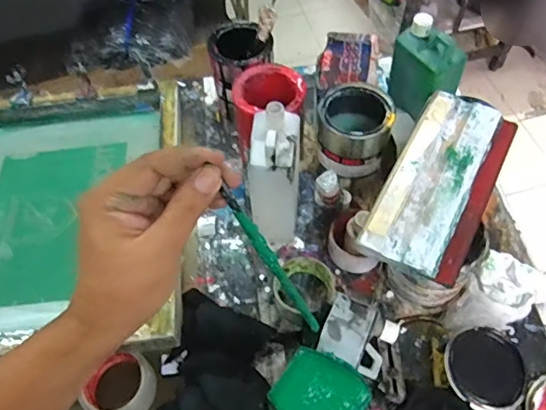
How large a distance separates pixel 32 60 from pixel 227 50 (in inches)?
40.22

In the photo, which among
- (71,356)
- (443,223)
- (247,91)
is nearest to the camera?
(71,356)

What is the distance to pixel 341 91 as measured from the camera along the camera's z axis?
29.41 inches

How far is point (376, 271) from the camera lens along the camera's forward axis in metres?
0.737

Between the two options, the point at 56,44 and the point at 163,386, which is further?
the point at 56,44

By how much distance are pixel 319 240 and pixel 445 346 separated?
0.763 ft

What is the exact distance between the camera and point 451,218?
1.953 ft

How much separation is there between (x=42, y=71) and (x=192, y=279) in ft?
3.828

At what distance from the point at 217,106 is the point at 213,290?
0.383m

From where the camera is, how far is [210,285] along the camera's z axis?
75.4cm

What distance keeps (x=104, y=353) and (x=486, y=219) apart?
2.088 feet

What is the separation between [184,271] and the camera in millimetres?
757

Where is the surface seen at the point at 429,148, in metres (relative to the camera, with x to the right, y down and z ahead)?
(0.204, -0.074, 0.653)

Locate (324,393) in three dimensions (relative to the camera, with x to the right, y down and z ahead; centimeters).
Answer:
(5.1, 18.7, 49.4)

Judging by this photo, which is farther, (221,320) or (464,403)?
(221,320)

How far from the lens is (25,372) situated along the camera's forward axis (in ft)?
0.993

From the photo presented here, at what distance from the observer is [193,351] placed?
2.228 ft

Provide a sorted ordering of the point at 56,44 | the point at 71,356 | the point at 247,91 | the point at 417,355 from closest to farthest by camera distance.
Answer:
the point at 71,356 → the point at 417,355 → the point at 247,91 → the point at 56,44

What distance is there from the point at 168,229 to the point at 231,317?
15.33 inches

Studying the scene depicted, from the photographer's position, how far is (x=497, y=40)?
2.222m

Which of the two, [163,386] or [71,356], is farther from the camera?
[163,386]

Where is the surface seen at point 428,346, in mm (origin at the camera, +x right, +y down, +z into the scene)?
(209, 190, 672)

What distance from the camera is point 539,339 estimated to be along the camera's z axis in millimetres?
695
